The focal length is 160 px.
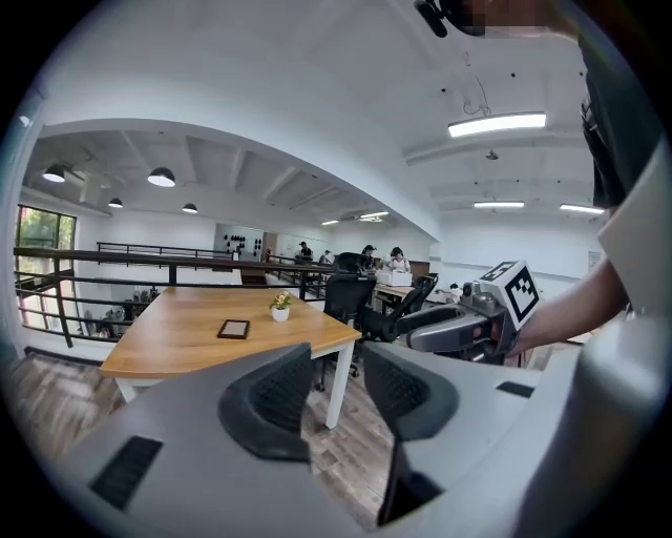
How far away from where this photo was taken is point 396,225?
5596 millimetres

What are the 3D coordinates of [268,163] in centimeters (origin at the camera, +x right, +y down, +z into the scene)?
(-179.6, -273.8, 355.1)

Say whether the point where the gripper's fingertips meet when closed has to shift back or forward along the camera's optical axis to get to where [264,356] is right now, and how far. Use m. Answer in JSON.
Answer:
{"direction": "back", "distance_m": 0.033}

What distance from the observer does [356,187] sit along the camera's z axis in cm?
209.1

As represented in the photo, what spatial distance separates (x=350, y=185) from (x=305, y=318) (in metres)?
1.891

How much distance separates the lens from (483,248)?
360.0 centimetres

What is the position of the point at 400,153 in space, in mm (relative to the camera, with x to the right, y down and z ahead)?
(1334, -2354, 2747)

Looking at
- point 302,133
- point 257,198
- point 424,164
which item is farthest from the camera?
point 257,198

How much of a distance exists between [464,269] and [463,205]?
1939mm

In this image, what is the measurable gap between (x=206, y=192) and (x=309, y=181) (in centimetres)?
364.9

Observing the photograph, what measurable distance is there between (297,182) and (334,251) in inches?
107.92

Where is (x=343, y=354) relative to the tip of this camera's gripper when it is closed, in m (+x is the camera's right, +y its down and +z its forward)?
(0.031, 0.399, 0.644)

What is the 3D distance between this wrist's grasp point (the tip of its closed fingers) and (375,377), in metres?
0.034

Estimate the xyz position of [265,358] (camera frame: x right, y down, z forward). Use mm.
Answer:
(-39, 50, 75)

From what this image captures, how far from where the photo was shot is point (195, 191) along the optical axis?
3963 mm

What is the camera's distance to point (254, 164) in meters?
3.582

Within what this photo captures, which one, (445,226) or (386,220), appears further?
(386,220)

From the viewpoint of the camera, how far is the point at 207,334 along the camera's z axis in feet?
1.600

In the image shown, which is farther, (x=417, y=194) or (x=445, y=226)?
(x=445, y=226)

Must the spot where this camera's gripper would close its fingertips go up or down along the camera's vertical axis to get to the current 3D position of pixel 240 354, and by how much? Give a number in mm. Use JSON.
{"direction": "down", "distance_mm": 240}

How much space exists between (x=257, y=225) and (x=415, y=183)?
17.369 feet

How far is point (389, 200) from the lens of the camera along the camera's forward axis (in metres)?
2.616

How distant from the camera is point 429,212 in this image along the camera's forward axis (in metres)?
3.969

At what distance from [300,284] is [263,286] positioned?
1.405 feet

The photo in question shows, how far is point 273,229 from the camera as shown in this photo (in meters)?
5.637

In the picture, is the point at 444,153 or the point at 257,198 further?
the point at 257,198

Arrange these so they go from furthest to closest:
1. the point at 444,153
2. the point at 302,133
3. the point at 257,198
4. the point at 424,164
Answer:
1. the point at 257,198
2. the point at 424,164
3. the point at 444,153
4. the point at 302,133
